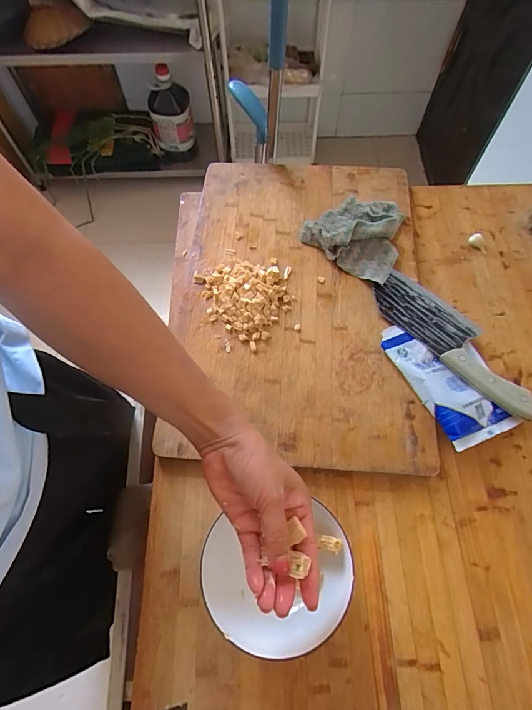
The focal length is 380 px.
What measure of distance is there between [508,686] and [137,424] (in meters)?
0.538

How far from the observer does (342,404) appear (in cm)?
47.8

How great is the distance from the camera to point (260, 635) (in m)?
0.341

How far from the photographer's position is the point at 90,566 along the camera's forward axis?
0.475 metres

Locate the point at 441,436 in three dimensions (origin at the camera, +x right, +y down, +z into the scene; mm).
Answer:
(210, 98, 461)

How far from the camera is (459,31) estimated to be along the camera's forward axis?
1.357 metres

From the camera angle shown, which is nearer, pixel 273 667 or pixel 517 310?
pixel 273 667

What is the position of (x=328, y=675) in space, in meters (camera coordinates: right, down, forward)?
(0.061, 0.316, 0.379)

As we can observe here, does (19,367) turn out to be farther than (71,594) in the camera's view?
No

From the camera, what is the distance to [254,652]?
331 millimetres

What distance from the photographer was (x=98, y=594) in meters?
0.553

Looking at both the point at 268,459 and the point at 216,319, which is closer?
the point at 268,459

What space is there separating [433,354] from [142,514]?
455 mm

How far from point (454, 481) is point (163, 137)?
1.505m

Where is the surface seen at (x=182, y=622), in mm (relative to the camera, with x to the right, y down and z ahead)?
(-87, 278, 399)

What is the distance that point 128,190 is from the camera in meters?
1.610

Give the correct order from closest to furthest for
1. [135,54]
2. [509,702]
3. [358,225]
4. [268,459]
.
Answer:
[268,459] → [509,702] → [358,225] → [135,54]

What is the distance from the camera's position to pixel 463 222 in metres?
0.623

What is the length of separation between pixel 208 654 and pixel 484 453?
380 mm

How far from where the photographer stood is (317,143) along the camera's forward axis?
1.663 metres

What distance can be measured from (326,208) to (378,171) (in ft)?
0.377

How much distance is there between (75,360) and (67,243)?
91 millimetres

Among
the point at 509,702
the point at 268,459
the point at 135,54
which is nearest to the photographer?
the point at 268,459
